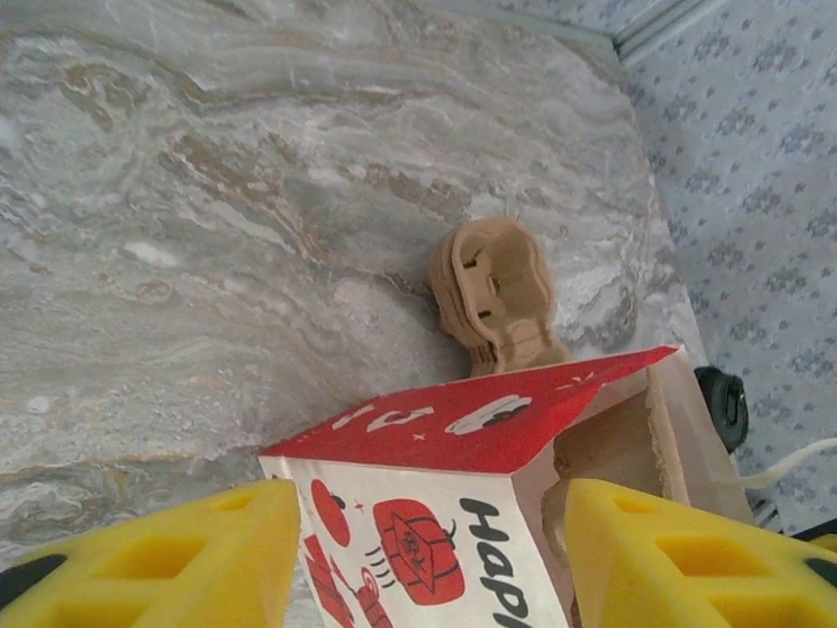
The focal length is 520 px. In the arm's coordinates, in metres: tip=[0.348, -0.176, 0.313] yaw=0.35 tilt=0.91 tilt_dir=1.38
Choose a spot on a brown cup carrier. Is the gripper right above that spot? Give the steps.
Brown cup carrier: at (489, 274)
Where the gripper would land: (181, 482)
Error right in the image ≈ 0.236 m
Error up in the image ≈ 0.184 m
Image right, in the arm's axes = (cos(yaw), sin(yaw)) = (cos(0.35), sin(0.35)) = (0.939, 0.343)
Image up, in the arm's axes = (-sin(yaw), cos(yaw)) = (-0.343, 0.939)
Move = error right × image right + error up × image up = 0.236 × (0.939, 0.343) + 0.184 × (-0.343, 0.939) = (0.158, 0.254) m
Target = tip + move = (0.348, -0.176) + (0.158, 0.254) = (0.506, 0.078) m
Length of the move = √(0.158² + 0.254²) = 0.299 m
Lined up (within 0.02 m)? 0.299 ≥ 0.02, so no
